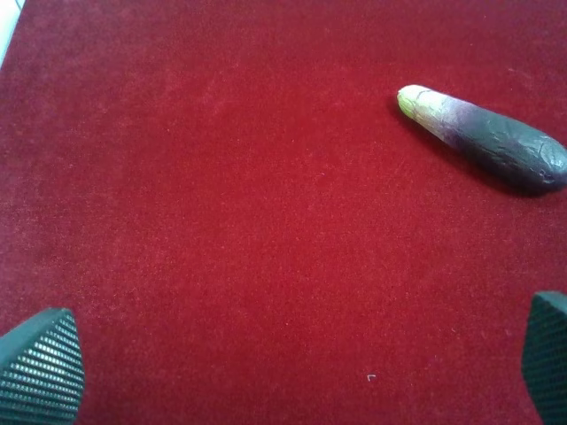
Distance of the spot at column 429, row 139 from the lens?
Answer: 46.8 cm.
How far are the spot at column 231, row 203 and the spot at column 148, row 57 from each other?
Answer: 19.7 cm.
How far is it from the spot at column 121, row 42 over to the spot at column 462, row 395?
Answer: 44.3 cm.
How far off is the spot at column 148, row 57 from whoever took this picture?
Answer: 53.2 cm.
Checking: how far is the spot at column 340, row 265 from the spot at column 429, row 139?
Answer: 14.8 cm.
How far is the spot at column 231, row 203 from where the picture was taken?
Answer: 43.5 cm.
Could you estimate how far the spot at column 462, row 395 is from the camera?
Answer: 34.8 cm.
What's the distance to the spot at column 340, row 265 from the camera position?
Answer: 40.1 cm.
